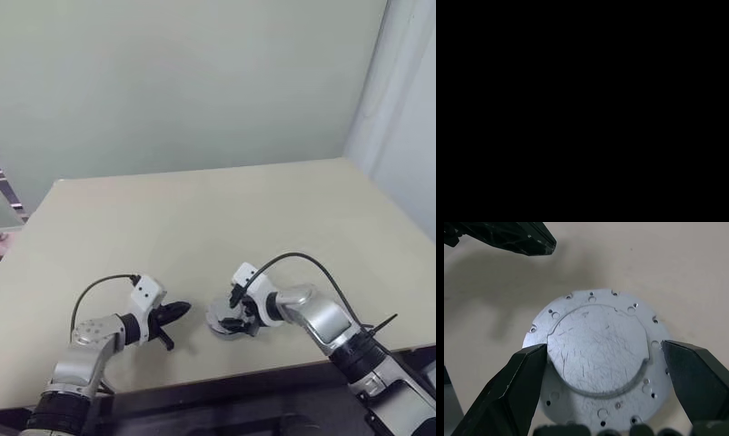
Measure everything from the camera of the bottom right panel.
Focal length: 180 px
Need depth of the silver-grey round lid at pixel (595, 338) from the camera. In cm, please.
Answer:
roughly 9.9 cm
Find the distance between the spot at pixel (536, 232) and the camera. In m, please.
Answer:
roughly 0.109 m
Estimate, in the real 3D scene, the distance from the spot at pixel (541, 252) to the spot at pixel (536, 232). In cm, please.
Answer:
roughly 1.3 cm
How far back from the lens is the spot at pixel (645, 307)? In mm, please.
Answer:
roughly 108 mm
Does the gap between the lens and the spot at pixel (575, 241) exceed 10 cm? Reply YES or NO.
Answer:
YES
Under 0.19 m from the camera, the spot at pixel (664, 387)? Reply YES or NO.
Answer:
YES
